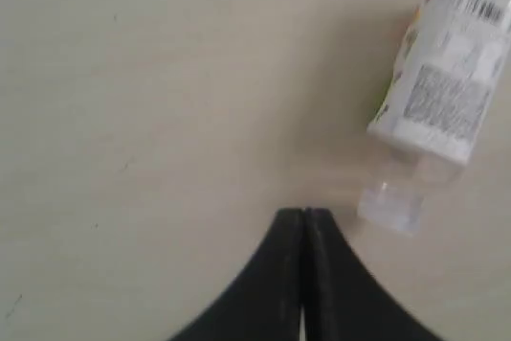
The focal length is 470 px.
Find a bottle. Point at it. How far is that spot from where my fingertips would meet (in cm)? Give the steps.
Where the fingertips would meet: pixel (310, 243), depth ~ 12.0 cm
Bottle: pixel (459, 37), depth ~ 28.9 cm
Forward = object depth - fingertip depth = 28.9 - 12.0 = 16.9 cm
Right of the fingertips ~ 9.4 cm
Down from the fingertips ~ -8.1 cm
Straight-line distance = sqrt(forward**2 + right**2 + down**2) = sqrt(16.9**2 + 9.4**2 + (-8.1)**2) = 21.0 cm
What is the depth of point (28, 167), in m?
0.324
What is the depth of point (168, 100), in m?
0.334
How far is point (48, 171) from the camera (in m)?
0.325
